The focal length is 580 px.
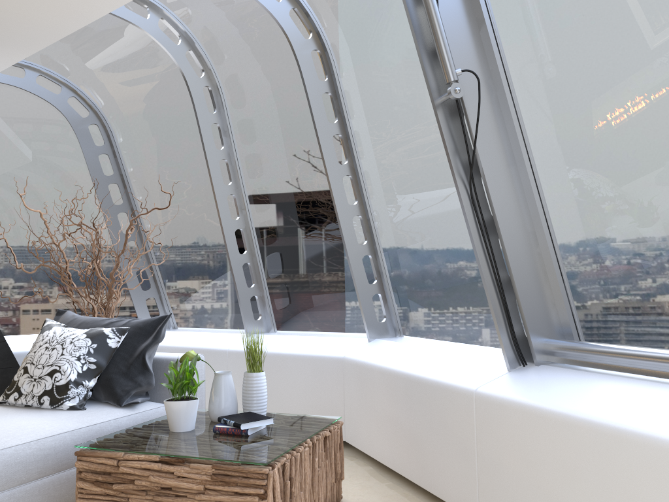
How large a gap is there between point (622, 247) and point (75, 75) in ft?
16.3

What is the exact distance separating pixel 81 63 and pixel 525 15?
4198 millimetres

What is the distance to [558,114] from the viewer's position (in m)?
2.41

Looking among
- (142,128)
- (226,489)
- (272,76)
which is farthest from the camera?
(142,128)

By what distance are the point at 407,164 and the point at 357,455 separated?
1.93m

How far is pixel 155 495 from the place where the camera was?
2.41 metres

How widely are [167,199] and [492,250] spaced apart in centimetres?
369

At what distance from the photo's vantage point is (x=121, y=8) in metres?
4.07

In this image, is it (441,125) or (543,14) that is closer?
(543,14)

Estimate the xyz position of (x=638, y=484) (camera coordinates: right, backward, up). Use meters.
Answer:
(0.94, -1.80, -0.72)

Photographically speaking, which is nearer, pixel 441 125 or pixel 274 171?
pixel 441 125

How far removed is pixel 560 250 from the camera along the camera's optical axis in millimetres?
2624

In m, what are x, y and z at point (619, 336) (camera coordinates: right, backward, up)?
(1.21, -2.45, -0.36)

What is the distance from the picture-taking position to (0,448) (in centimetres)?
261

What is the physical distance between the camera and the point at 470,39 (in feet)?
8.59

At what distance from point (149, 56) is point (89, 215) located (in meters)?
1.70

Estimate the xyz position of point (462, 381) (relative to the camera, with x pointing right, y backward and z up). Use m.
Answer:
(0.61, -2.75, -0.62)

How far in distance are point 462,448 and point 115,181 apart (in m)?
4.43

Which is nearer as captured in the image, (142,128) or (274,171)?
(274,171)

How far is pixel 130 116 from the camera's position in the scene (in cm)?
547

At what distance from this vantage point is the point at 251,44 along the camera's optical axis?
14.4ft

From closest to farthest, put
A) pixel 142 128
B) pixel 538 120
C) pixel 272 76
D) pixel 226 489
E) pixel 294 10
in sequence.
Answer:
pixel 226 489 < pixel 538 120 < pixel 294 10 < pixel 272 76 < pixel 142 128

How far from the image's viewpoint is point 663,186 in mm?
2079
